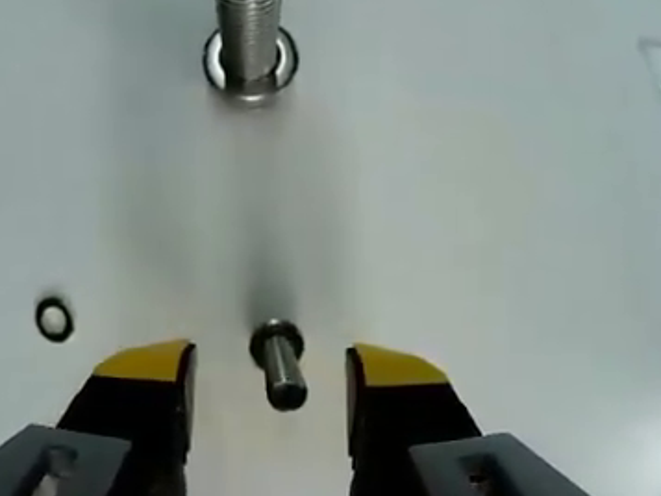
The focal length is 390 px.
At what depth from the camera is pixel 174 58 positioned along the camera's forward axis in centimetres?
14.5

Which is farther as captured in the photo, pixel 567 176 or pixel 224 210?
pixel 567 176

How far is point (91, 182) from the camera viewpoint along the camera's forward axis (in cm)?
13.8

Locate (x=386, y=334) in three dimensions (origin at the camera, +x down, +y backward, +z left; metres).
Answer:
(0.036, -0.159, -0.023)

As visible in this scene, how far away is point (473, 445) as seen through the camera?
0.068 meters

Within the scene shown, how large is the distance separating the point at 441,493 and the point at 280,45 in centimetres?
14.7

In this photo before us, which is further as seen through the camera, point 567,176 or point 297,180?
point 567,176

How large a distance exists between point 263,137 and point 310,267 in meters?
0.055

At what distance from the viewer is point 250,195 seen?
0.150 metres

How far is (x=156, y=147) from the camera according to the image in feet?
0.471

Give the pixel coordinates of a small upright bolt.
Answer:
(280, 361)

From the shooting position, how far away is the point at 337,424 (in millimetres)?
155

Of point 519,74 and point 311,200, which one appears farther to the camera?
point 519,74

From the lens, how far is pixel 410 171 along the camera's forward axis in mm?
163

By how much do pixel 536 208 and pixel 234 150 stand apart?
0.475ft

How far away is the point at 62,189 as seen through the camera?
0.135 m

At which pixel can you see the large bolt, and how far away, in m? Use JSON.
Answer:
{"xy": [249, 21], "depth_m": 0.096}

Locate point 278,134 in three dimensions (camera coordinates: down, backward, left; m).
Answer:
(-0.046, -0.153, 0.020)

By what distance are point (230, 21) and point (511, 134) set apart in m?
0.143
